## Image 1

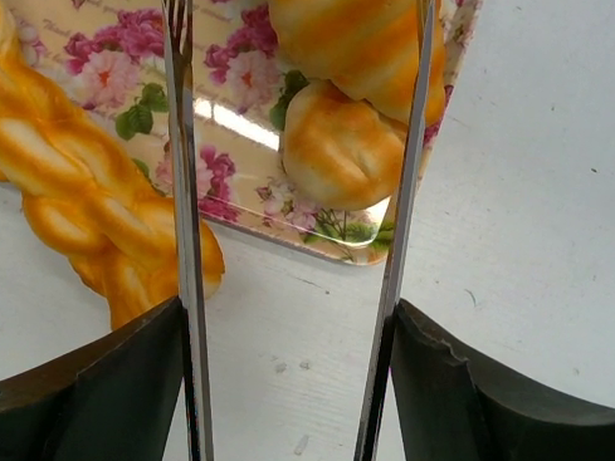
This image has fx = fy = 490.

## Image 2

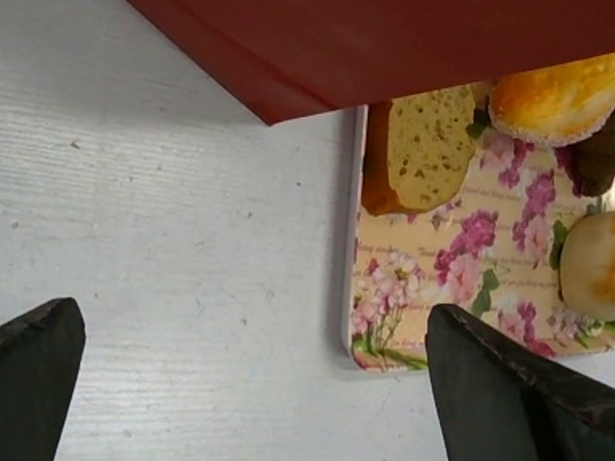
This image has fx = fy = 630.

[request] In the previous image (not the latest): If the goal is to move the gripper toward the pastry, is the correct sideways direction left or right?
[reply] left
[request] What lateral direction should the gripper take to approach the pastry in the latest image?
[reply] right
